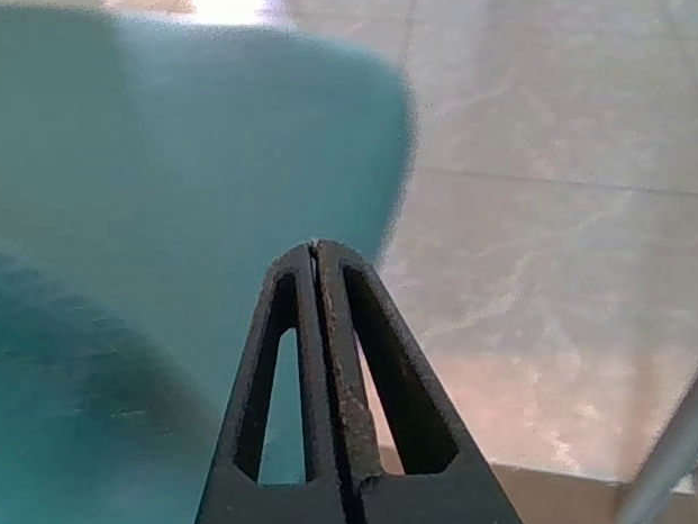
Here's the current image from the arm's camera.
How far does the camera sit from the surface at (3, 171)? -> 31.6 centimetres
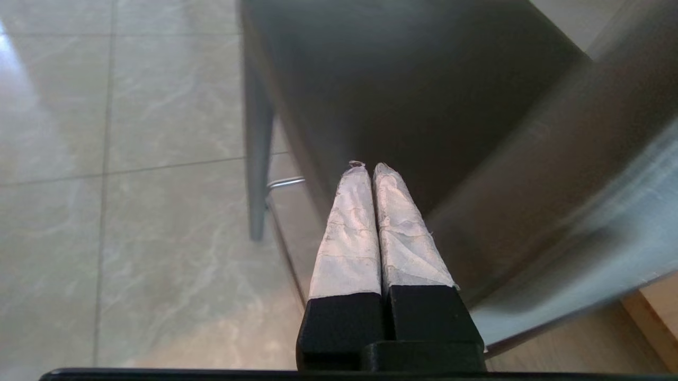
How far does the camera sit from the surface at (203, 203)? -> 86.4 centimetres
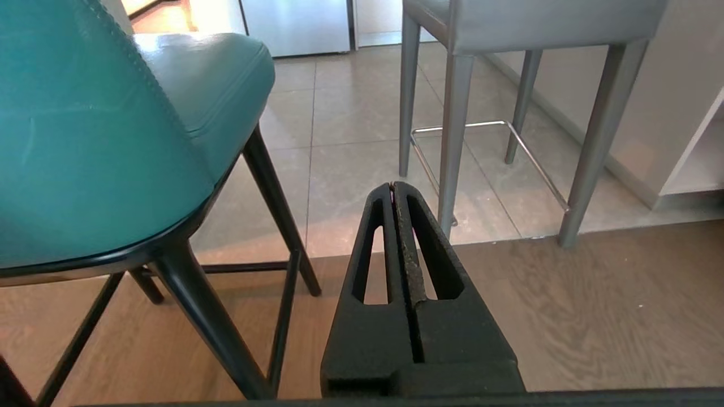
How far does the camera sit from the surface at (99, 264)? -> 28.1 centimetres
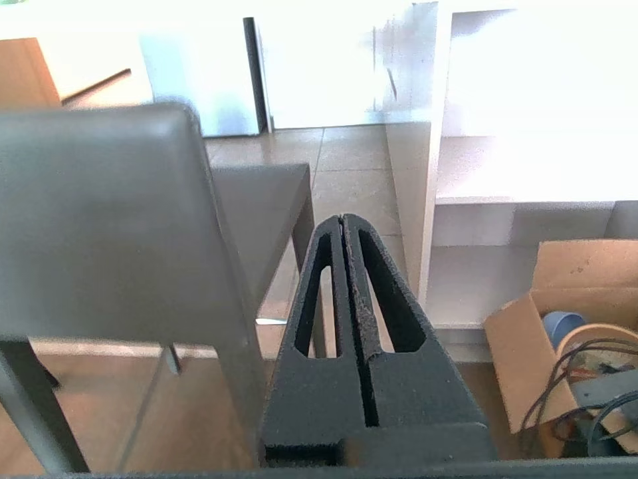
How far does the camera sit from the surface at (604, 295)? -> 92.9 centimetres
